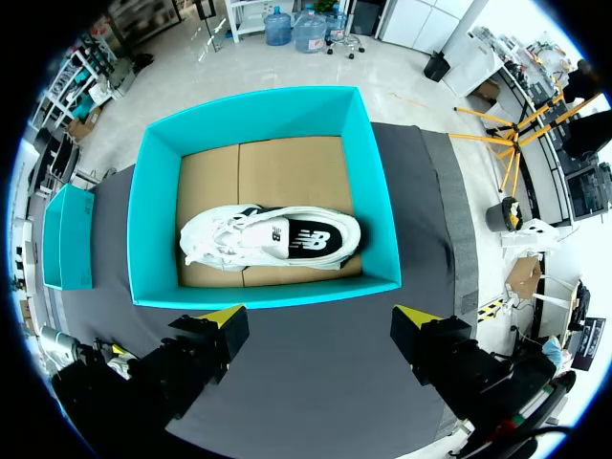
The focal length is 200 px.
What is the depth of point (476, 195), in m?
1.27
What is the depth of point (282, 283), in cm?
33.4
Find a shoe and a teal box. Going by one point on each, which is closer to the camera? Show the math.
Shoe: pixel (228, 238), depth ≈ 25.6 cm
Teal box: pixel (292, 112), depth ≈ 29.1 cm
Depths: 25.6 < 29.1
Answer: shoe
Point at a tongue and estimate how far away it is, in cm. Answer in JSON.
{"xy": [269, 234], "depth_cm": 25.6}
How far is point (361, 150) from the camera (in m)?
0.28
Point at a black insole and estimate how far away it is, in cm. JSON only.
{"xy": [313, 239], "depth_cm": 30.2}
